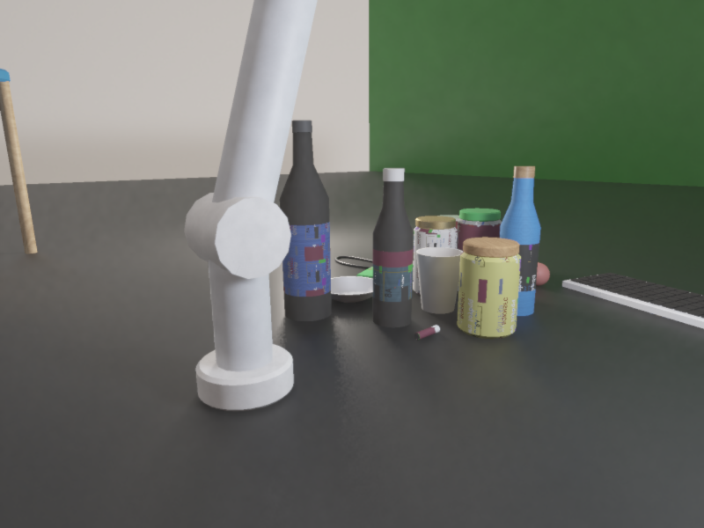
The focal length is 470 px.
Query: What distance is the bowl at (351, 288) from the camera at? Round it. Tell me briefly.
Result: The range from the camera to the bowl at (351, 288) is 0.89 m.
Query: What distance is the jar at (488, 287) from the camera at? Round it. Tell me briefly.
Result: The range from the camera to the jar at (488, 287) is 0.64 m.
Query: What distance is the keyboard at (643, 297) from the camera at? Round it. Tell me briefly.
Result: The range from the camera to the keyboard at (643, 297) is 0.79 m.
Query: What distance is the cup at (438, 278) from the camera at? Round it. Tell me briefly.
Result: The range from the camera to the cup at (438, 278) is 0.74 m.
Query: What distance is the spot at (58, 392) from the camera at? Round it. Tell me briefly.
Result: The range from the camera to the spot at (58, 392) is 0.52 m.
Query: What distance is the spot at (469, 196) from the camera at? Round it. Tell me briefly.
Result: The range from the camera to the spot at (469, 196) is 2.68 m.
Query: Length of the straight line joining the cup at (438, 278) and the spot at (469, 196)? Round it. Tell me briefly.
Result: The distance of the cup at (438, 278) from the spot at (469, 196) is about 2.05 m.
